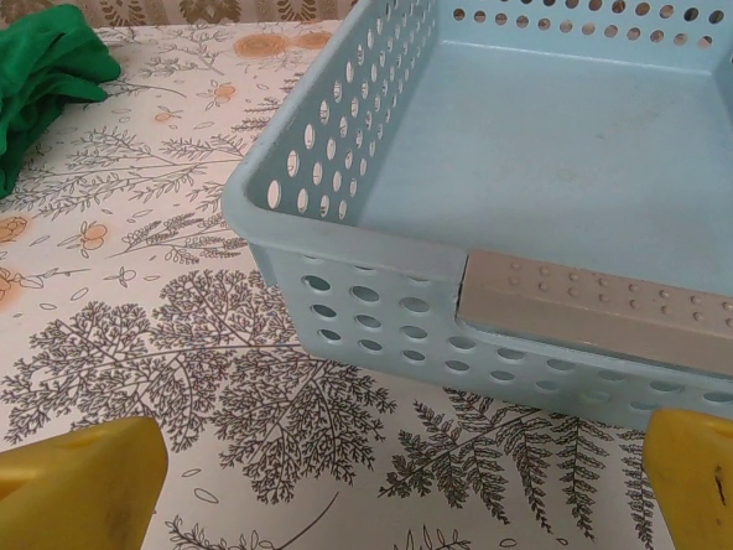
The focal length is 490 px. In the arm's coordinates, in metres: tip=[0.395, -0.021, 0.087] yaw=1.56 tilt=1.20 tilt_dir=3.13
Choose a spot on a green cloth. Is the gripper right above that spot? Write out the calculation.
Green cloth: pixel (53, 57)
Spot straight below the gripper: (405, 534)
Error right in the image: about -0.190 m
Error up in the image: about 0.223 m
Image right, in the arm's axes = (cos(yaw), sin(yaw)) = (cos(1.56), sin(1.56)) = (0.011, 1.000)
Image up, in the arm's axes = (-sin(yaw), cos(yaw)) = (-1.000, 0.011)
Move = error right * image right + error up * image up = -0.190 * (0.011, 1.000) + 0.223 * (-1.000, 0.011) = (-0.225, -0.188) m
Target = tip + move = (0.395, -0.021) + (-0.225, -0.188) = (0.170, -0.209) m
Distance to move = sqrt((-0.225)^2 + (-0.188)^2) = 0.293 m
Lined up (within 0.02 m)? 0.293 >= 0.02, so no
